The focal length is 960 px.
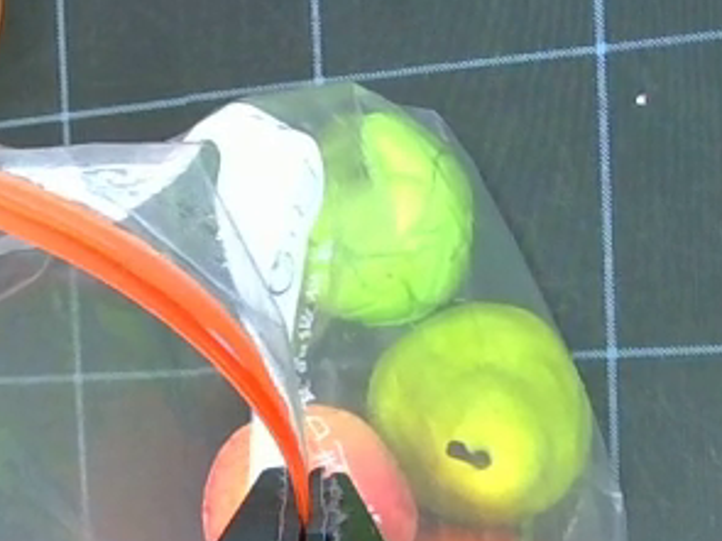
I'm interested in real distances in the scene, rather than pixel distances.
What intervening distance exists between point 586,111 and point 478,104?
3.9 cm

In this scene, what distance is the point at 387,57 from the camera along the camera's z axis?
14.66 inches

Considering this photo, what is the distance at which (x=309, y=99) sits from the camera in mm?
373

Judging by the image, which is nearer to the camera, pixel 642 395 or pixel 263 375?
pixel 263 375

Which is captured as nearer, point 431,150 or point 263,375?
point 263,375

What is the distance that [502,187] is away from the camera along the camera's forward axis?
359mm

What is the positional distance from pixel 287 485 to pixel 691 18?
28.2 cm

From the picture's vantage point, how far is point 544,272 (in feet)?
1.159

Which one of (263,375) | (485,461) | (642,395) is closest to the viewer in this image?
(263,375)

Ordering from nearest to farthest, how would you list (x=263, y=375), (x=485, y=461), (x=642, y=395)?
(x=263, y=375) < (x=485, y=461) < (x=642, y=395)

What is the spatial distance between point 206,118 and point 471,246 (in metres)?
0.118

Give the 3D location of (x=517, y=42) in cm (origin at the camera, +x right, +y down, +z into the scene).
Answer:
(5.6, -8.1, 36.2)

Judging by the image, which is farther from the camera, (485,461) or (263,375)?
(485,461)

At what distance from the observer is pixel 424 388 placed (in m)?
0.306

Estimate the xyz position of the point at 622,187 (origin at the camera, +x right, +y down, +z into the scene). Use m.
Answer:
(0.093, -0.029, 0.350)

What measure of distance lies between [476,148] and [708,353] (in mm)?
111

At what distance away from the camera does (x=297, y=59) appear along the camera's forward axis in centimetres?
38.0

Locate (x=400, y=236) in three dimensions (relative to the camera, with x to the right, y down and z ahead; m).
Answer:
(0.013, -0.011, 0.324)

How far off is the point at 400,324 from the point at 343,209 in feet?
0.141

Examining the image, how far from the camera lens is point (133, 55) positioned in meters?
0.396

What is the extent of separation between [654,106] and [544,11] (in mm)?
53

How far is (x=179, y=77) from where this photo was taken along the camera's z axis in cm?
39.1

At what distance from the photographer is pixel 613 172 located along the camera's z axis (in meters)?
0.351
